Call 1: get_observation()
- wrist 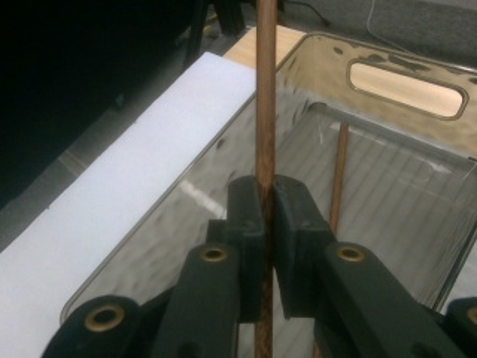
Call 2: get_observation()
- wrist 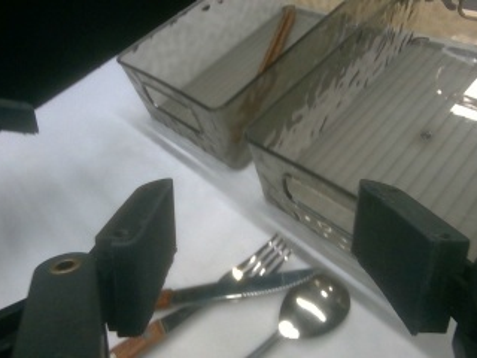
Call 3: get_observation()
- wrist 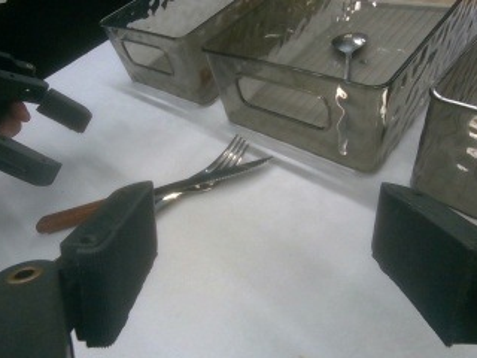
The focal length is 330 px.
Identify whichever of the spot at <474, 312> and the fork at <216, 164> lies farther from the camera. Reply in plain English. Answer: Depth comparison of the spot at <474, 312> and the fork at <216, 164>: the farther is the fork at <216, 164>.
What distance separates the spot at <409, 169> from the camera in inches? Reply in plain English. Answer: From where the picture was taken, the spot at <409, 169> is about 9.1 inches away.
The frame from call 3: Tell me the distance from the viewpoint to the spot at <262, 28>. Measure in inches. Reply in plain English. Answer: In camera coordinates, the spot at <262, 28> has a depth of 12.1 inches.
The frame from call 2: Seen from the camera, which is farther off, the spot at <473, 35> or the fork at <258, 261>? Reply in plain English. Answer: Comparing how far the spot at <473, 35> and the fork at <258, 261> are from the camera, the farther is the spot at <473, 35>.
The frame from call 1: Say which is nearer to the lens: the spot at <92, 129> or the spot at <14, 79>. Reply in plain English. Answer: Comparing how far the spot at <92, 129> and the spot at <14, 79> are from the camera, the nearer is the spot at <14, 79>.
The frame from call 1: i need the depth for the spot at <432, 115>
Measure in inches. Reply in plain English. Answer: Looking through the camera, the spot at <432, 115> is about 9.5 inches away.
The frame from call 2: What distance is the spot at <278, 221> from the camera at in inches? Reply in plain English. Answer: The estimated depth of the spot at <278, 221> from the camera is 10.3 inches.
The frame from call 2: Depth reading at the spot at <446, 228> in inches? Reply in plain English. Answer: The spot at <446, 228> appears at a camera distance of 2.8 inches.
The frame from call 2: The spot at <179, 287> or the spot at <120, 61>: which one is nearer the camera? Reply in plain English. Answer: Of the spot at <179, 287> and the spot at <120, 61>, the lower depth value goes to the spot at <179, 287>.
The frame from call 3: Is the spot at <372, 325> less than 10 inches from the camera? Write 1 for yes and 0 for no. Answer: 1
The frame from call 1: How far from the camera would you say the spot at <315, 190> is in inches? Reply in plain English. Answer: The range from the camera to the spot at <315, 190> is 10.4 inches.
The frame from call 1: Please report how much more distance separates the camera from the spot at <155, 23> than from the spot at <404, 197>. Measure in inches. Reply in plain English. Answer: The offset in depth of the spot at <155, 23> relative to the spot at <404, 197> is 40.4 inches.
